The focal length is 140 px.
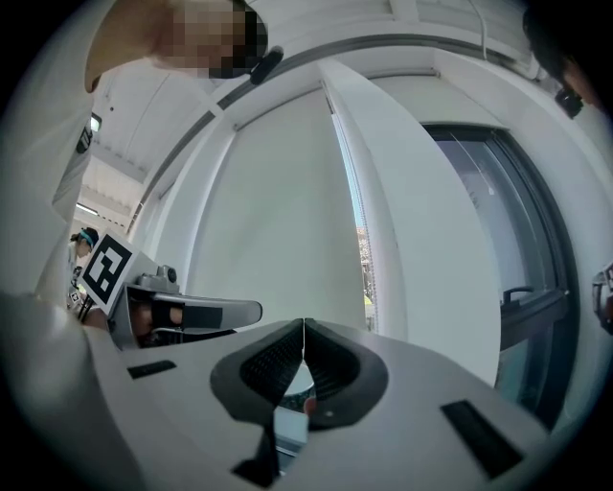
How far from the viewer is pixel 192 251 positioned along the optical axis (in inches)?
23.40

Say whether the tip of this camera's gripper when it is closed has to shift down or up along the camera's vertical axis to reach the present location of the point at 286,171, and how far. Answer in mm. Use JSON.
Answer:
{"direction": "up", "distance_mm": 329}

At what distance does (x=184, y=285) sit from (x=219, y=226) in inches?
12.85

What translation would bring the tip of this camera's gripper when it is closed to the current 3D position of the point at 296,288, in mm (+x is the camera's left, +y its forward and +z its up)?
(16, 237, -46)

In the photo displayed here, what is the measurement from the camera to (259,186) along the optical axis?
52.2 centimetres

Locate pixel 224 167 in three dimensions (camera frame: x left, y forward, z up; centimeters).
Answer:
(48.6, 73.5, 48.0)

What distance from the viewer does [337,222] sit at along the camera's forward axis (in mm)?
352

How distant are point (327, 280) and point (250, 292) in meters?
0.23

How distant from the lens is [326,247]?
1.133 ft

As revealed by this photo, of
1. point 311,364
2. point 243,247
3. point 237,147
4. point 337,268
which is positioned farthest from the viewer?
point 237,147

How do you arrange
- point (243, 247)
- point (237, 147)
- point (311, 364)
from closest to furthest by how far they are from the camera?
1. point (311, 364)
2. point (243, 247)
3. point (237, 147)

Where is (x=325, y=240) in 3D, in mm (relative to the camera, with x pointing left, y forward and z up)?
(-48, 352, 18)

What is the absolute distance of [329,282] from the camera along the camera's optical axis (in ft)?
1.04

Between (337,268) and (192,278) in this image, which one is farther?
(192,278)

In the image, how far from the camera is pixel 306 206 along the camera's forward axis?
0.40 metres

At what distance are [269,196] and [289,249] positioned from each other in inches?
8.83

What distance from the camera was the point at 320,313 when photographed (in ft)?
1.00

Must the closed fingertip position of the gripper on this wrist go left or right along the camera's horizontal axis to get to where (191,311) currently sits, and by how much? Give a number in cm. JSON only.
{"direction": "left", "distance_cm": 9.3}

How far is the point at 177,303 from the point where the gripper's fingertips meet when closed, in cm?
10.6

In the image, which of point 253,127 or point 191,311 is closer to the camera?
point 191,311

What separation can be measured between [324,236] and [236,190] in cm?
48.0

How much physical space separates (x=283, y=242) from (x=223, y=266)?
250 millimetres

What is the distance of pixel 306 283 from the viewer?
338 mm

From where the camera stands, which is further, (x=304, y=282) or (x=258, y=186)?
(x=258, y=186)

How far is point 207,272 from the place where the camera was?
49.8 centimetres

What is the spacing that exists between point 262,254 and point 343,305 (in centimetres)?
26.0

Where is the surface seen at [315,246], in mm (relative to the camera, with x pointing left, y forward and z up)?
(-25, 356, 1)
